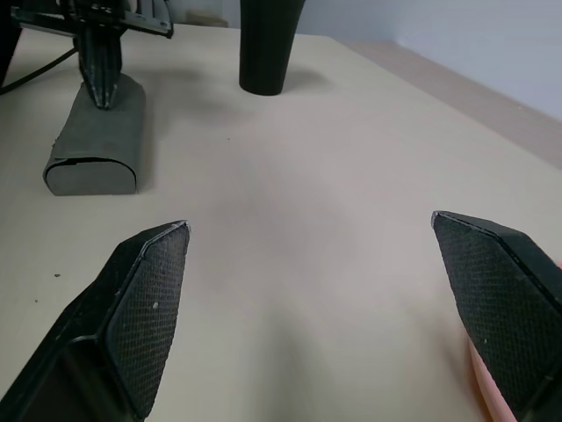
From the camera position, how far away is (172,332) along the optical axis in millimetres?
85

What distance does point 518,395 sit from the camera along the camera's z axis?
0.066m

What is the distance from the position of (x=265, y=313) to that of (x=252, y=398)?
4.9cm

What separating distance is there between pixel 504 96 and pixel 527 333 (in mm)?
749

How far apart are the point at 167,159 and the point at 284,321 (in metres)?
0.182

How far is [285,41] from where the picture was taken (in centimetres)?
42.2

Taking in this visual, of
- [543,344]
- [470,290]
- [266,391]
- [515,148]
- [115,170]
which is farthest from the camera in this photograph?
[515,148]

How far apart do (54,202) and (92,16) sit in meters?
0.151

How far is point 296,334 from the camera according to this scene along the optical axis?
197 mm

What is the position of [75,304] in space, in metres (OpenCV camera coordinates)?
(-0.036, 0.017, 0.060)

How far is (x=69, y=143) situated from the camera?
9.54 inches

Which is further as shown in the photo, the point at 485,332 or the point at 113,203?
the point at 113,203

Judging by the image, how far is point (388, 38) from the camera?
86.6cm

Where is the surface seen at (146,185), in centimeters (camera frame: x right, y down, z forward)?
(-10.5, -2.0, 27.5)

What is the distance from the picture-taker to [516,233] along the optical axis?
7.4 centimetres

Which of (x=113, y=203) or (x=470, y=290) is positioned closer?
(x=470, y=290)

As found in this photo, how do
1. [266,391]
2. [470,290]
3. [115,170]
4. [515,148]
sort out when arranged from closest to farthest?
1. [470,290]
2. [266,391]
3. [115,170]
4. [515,148]

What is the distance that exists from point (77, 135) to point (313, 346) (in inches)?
8.64

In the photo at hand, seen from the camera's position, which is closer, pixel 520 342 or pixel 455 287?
pixel 520 342

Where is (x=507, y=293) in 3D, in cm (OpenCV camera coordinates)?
(4.6, 1.7, 6.9)

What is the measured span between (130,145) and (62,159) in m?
0.050

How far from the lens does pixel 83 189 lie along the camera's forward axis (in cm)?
24.9

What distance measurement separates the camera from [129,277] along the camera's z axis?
65 millimetres
